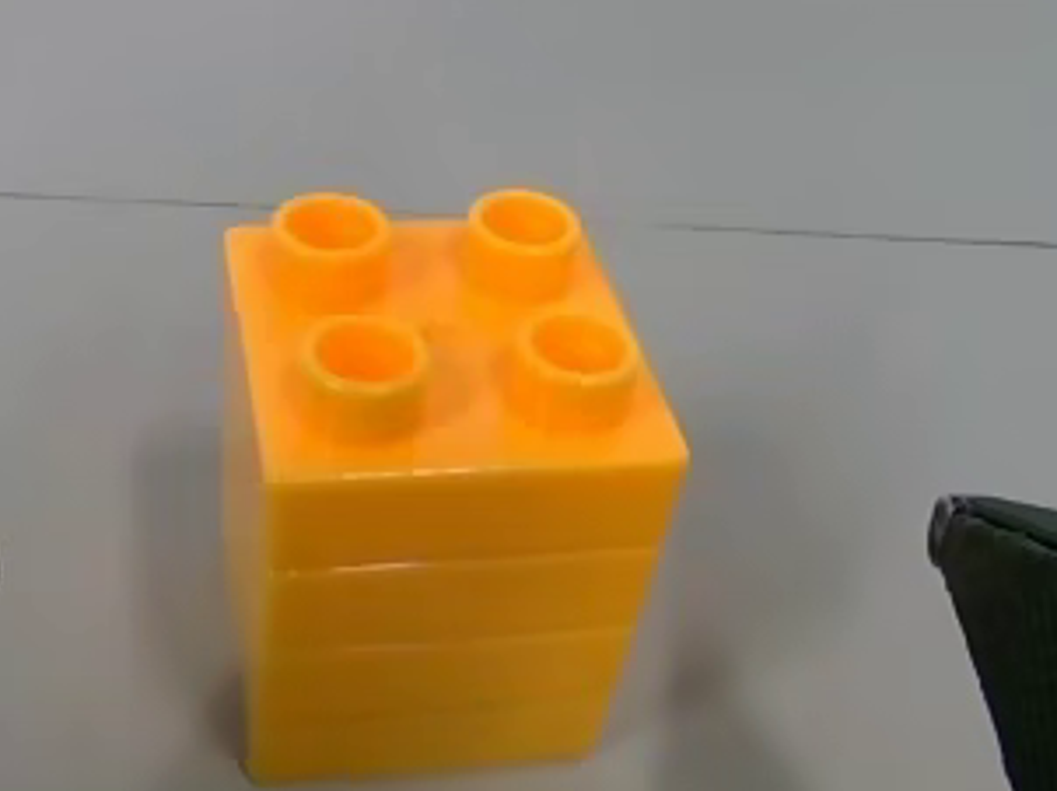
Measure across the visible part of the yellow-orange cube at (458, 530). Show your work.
Real span: about 4.8 cm
Edge pixels: (451, 222), (464, 768)
Span in the image = sqrt((464 - 451)^2 + (768 - 222)^2) = 546 px
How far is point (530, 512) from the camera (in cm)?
10.4
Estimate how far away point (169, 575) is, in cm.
13.6
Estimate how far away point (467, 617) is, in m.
0.110
